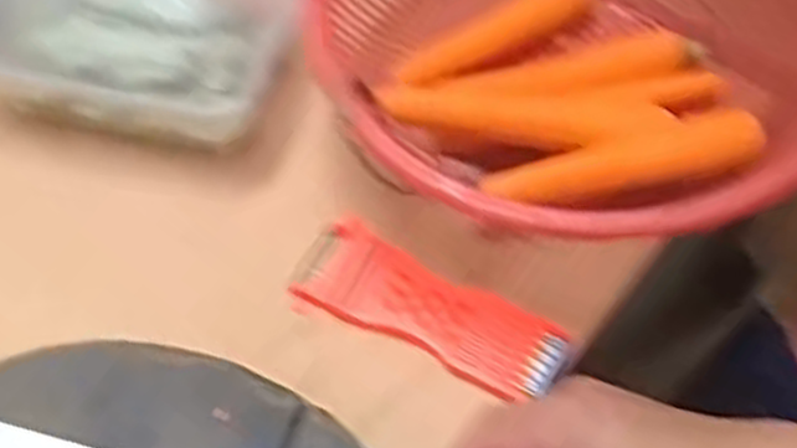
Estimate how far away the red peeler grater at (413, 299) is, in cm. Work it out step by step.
Edge pixels: (312, 251), (558, 380)
Actual size ≈ 17.3 cm
Apparent size = sqrt((558 - 312)^2 + (380 - 251)^2) = 278 px
Focal length ≈ 980 px
Distance from the camera = focal length * actual size / apparent size = 980 * 17.3 / 278 = 61.0 cm
